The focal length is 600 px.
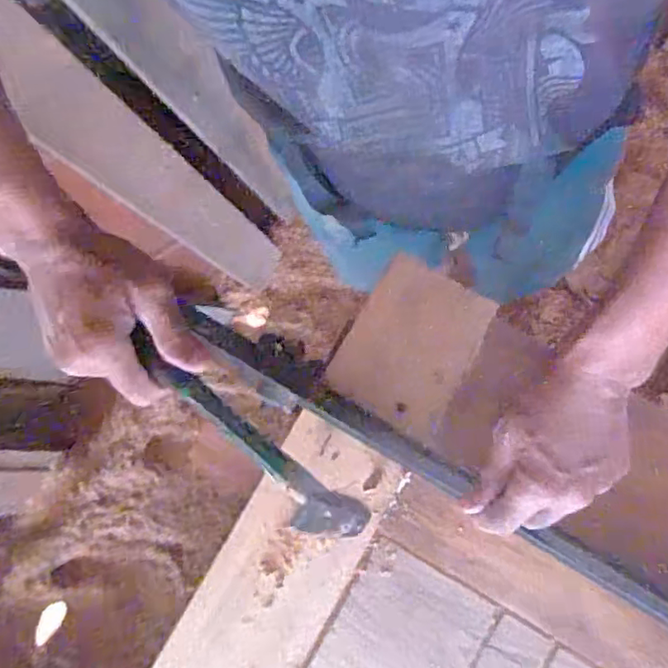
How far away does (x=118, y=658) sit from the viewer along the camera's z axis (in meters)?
1.218

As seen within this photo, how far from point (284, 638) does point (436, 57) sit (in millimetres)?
439

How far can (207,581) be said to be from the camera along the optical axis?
508 mm

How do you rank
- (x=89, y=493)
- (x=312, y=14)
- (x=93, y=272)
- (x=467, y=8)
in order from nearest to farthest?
(x=467, y=8) < (x=312, y=14) < (x=93, y=272) < (x=89, y=493)

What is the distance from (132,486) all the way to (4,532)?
22.3 cm

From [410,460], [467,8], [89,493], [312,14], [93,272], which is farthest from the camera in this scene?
[89,493]

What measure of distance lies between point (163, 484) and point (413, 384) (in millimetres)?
856

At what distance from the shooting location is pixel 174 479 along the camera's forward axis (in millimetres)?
1235

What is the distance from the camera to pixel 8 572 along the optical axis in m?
1.215

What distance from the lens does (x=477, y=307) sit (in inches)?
19.07

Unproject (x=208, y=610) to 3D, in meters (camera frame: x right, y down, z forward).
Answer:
(-0.089, 0.209, 0.505)

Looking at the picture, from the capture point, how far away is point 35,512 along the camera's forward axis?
1.249 m

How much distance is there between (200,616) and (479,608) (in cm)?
21.5

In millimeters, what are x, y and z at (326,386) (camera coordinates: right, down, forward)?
(-1, 40, 509)

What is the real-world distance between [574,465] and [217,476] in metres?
0.974

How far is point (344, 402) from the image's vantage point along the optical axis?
1.659 ft

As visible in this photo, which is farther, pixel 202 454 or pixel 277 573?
pixel 202 454

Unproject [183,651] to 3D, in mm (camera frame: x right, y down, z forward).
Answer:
(-106, 236, 503)

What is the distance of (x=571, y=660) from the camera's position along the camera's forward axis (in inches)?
18.05

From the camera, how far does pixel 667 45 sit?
0.274 m

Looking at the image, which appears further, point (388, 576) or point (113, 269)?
point (388, 576)

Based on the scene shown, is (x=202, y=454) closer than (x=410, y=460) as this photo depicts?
No
